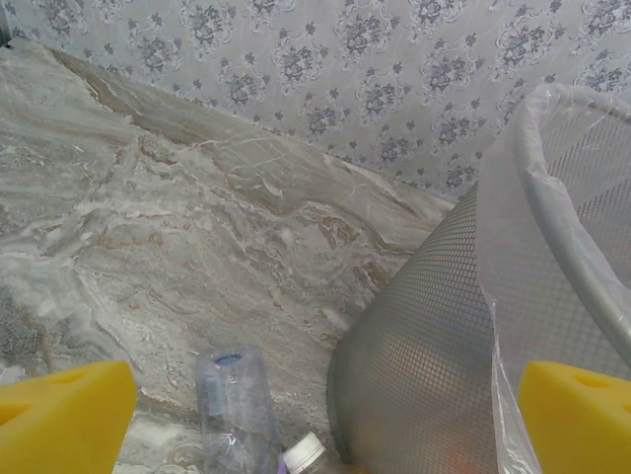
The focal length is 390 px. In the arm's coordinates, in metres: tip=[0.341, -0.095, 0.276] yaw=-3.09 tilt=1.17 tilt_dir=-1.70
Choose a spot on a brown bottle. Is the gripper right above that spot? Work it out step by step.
Brown bottle: pixel (308, 458)
Going straight down, the gripper lands: below the image
Gap right in the image ≈ 0.075 m
Gap up in the image ≈ 0.021 m
Image right, in the arm's axes = (cos(yaw), sin(yaw)) = (cos(-3.09), sin(-3.09)) = (-0.999, -0.052)
Image up, in the arm's axes = (-sin(yaw), cos(yaw)) = (0.052, -0.999)
Move = gap right × image right + gap up × image up = 0.075 × (-0.999, -0.052) + 0.021 × (0.052, -0.999) = (-0.074, -0.025) m
Target = tip + move = (0.341, -0.095) + (-0.074, -0.025) = (0.267, -0.120) m
Distance to move = √((-0.074)² + (-0.025)²) = 0.078 m
Lined up (within 0.02 m)? 0.078 ≥ 0.02, so no
